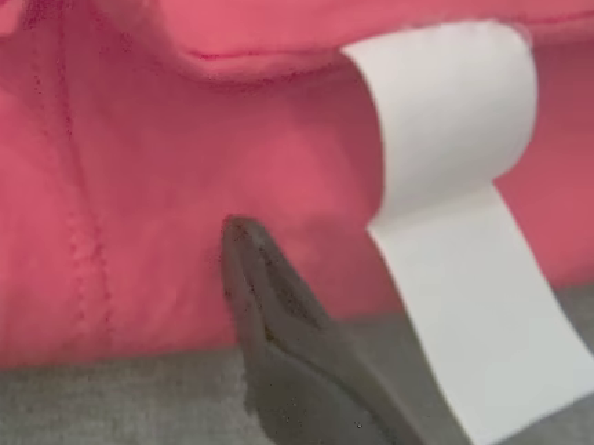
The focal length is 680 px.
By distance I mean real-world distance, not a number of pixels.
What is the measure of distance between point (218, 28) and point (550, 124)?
0.066 metres

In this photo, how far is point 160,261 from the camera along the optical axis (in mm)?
103

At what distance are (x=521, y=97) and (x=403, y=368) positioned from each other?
4.8 cm

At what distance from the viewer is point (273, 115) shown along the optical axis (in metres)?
0.114

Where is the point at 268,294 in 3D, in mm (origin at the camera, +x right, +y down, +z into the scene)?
(-4, 9, 91)

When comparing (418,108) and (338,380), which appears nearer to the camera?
(338,380)

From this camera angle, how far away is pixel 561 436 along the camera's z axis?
0.452 feet

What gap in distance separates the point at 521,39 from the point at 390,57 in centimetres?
2.3

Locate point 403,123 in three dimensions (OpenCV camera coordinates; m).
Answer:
(0.014, -0.014, 0.101)

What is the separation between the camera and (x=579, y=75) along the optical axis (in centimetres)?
14.2

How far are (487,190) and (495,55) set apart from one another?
0.021 meters

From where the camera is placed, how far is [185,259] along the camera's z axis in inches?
4.13

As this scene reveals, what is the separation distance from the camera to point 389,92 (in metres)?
0.100

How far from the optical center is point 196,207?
107 millimetres

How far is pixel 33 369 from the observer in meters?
0.096

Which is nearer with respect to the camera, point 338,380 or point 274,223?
point 338,380

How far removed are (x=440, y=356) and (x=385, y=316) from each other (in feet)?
0.073

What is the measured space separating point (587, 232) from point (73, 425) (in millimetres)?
95

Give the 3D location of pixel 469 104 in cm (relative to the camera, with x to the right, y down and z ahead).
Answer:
(2.3, -1.7, 10.6)

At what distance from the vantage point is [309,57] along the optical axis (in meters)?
0.105
